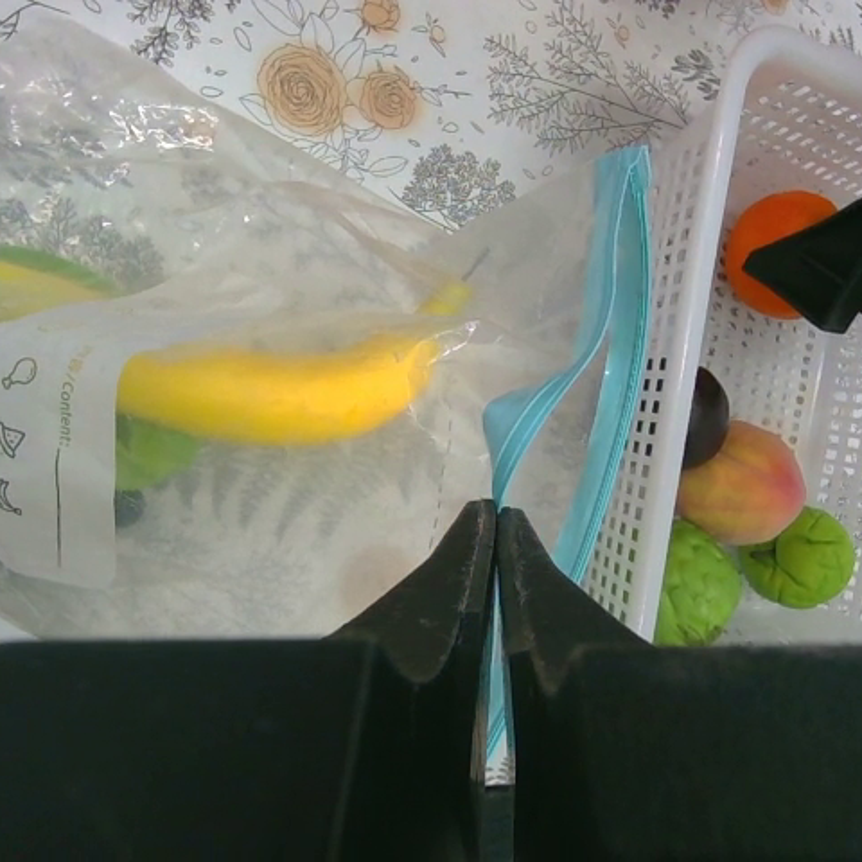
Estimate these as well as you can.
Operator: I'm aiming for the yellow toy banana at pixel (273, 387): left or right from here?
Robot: Easy: left.
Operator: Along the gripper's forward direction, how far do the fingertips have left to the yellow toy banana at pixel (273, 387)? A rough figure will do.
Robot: 0.09 m along the approach axis.
